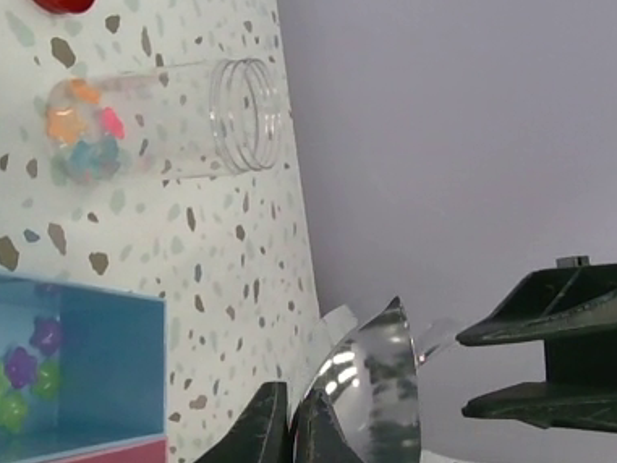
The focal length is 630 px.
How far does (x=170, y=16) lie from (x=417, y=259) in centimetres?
46.4

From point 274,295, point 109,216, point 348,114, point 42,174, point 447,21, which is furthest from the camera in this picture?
point 348,114

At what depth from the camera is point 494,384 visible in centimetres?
86.2

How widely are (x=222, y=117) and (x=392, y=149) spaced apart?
49.6cm

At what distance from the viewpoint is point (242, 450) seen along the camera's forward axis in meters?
0.096

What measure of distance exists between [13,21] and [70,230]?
11.7 cm

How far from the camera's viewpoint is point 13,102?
34.8 centimetres

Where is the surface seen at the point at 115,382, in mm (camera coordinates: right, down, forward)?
(-105, 83, 341)

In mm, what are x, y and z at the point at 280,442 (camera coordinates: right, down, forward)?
(-5, 35, 103)

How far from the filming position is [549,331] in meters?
0.248

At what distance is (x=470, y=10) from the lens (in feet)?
2.415

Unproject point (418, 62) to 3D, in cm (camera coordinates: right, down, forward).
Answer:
(13.2, -20.0, 76.9)

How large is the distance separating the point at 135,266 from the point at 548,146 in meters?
0.526

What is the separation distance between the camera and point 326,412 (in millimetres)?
117

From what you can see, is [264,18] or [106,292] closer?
[106,292]

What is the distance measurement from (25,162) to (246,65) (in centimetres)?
13.2

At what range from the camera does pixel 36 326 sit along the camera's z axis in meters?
0.341

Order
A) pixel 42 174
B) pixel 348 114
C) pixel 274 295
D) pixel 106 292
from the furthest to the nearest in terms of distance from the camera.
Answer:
pixel 348 114 → pixel 274 295 → pixel 42 174 → pixel 106 292

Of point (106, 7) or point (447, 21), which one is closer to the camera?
point (106, 7)

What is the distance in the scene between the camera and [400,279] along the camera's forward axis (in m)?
0.858

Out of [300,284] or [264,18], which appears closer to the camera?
[264,18]

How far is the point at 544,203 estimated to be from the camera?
77.4 centimetres

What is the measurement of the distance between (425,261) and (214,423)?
1.324ft
